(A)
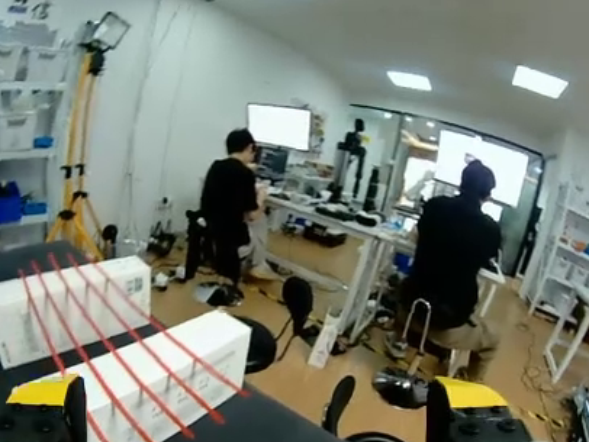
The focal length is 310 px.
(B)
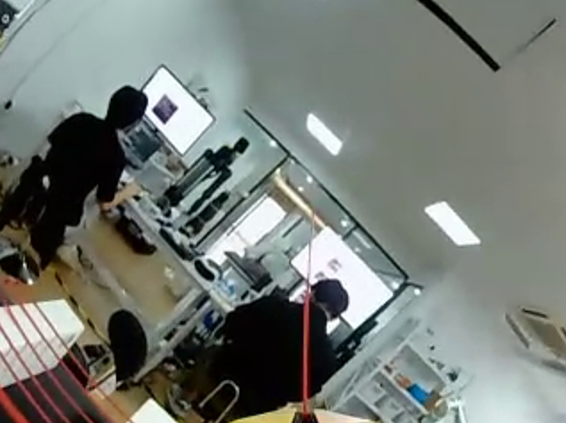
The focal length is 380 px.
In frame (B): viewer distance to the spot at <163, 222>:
2.100 m
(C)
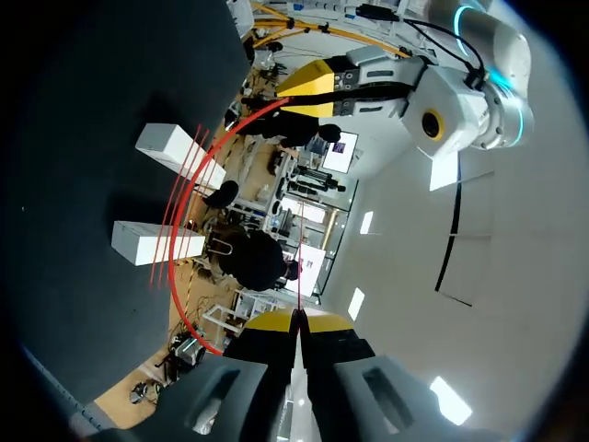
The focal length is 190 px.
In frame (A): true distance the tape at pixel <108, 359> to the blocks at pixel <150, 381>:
0.054 m
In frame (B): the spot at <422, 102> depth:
2.592 m
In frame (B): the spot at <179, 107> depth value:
2.481 m
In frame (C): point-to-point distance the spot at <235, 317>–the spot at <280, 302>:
1.212 m
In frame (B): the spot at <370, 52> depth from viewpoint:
2.633 m
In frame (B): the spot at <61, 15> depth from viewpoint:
2.066 m
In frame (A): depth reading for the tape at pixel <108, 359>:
0.239 m
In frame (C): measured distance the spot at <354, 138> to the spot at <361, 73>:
2.607 m
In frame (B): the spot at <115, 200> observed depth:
1.876 m
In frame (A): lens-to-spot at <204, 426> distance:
0.298 m
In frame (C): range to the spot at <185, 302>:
2.048 m
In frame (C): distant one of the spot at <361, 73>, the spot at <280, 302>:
the spot at <280, 302>
